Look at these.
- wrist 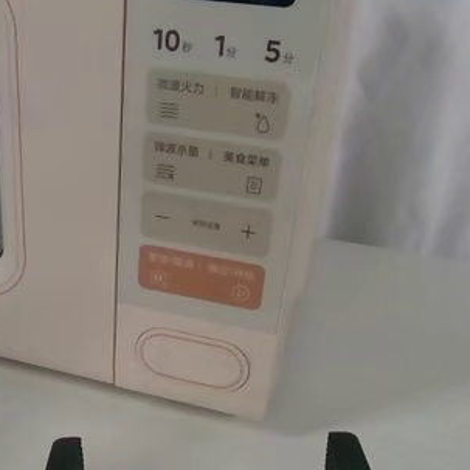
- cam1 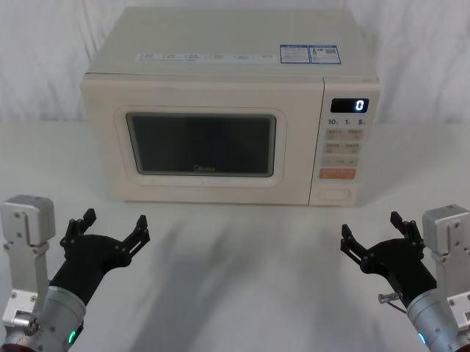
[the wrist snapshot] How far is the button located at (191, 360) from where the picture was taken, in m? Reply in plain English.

0.303 meters, roughly.

